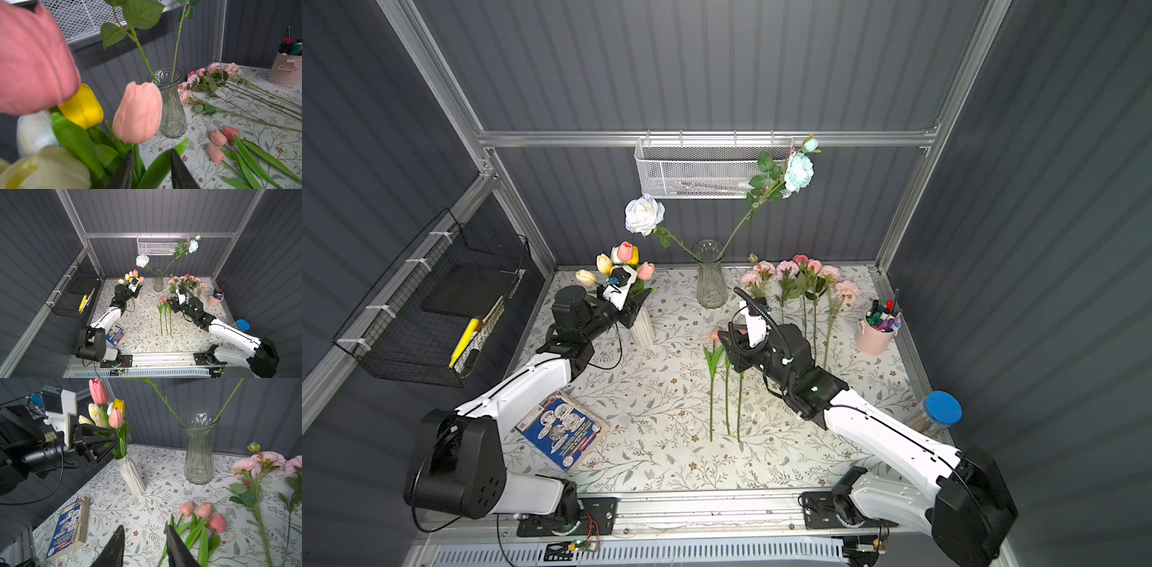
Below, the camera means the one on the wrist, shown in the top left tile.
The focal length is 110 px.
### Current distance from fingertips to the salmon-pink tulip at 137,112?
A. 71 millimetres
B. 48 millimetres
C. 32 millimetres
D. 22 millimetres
B

